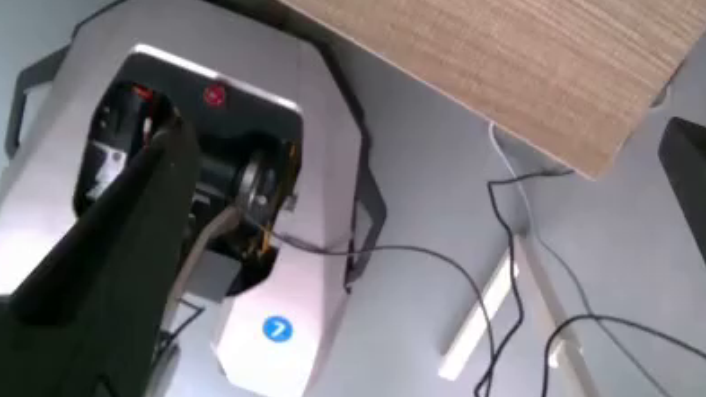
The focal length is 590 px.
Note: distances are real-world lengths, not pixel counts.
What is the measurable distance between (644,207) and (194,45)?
2.519 ft

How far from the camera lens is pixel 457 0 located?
30.0 cm

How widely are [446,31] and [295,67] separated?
51.8 cm

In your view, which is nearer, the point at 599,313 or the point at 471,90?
the point at 471,90

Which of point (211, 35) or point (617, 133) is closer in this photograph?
point (617, 133)

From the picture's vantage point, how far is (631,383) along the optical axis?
3.573ft

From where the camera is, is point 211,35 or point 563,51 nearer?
point 563,51

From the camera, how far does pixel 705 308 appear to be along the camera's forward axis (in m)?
1.029

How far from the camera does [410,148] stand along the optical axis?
3.213ft

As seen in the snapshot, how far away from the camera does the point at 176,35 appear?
0.755 metres

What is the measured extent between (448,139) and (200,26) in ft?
1.420

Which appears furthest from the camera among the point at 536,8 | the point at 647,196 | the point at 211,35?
the point at 647,196

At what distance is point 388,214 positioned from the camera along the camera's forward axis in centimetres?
101.9

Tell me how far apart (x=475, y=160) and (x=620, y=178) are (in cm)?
25.3

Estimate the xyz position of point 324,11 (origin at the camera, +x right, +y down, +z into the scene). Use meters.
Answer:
(-0.015, -0.100, 0.309)

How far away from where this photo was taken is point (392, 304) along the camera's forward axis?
1.061m

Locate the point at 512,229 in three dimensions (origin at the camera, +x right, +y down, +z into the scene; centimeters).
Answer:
(27.7, 5.2, 100.9)

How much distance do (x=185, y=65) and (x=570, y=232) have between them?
68.2cm

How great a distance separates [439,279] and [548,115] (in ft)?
2.462

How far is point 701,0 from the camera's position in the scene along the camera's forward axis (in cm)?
28.9

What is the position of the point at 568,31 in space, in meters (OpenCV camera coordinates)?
(0.113, -0.088, 0.300)

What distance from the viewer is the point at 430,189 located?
3.276 feet

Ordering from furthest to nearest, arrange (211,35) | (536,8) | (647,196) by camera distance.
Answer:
(647,196)
(211,35)
(536,8)
